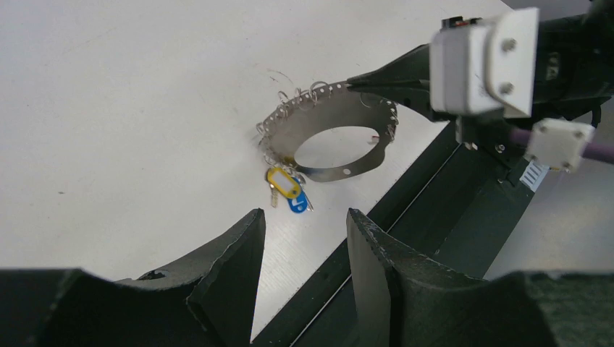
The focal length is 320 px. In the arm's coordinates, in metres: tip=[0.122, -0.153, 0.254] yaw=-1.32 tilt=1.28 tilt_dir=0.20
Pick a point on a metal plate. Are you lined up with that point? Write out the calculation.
Metal plate: at (344, 108)
Spot straight below the gripper: (274, 271)
Gap right in the image ≈ 0.057 m
Gap up in the image ≈ 0.156 m
Image right, in the arm's axes = (cos(yaw), sin(yaw)) = (cos(-1.32), sin(-1.32)) = (0.248, -0.969)
Image up, in the arm's axes = (-sin(yaw), cos(yaw)) = (0.969, 0.248)
Move = gap right · image right + gap up · image up = 0.057 · (0.248, -0.969) + 0.156 · (0.969, 0.248) = (0.165, -0.017) m
Target = tip + move = (0.122, -0.153) + (0.165, -0.017) = (0.287, -0.170) m
Length of the move = √(0.165² + (-0.017)²) = 0.166 m
Lined up (within 0.02 m)? 0.166 ≥ 0.02, so no
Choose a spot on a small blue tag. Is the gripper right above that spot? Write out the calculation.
Small blue tag: at (299, 204)
Spot straight below the gripper: (274, 271)
Gap right in the image ≈ 0.026 m
Gap up in the image ≈ 0.082 m
Image right, in the arm's axes = (cos(yaw), sin(yaw)) = (cos(-1.32), sin(-1.32)) = (0.248, -0.969)
Image up, in the arm's axes = (-sin(yaw), cos(yaw)) = (0.969, 0.248)
Move = gap right · image right + gap up · image up = 0.026 · (0.248, -0.969) + 0.082 · (0.969, 0.248) = (0.086, -0.005) m
Target = tip + move = (0.122, -0.153) + (0.086, -0.005) = (0.208, -0.158) m
Length of the move = √(0.086² + (-0.005)²) = 0.086 m
Lined up (within 0.02 m)? 0.086 ≥ 0.02, so no
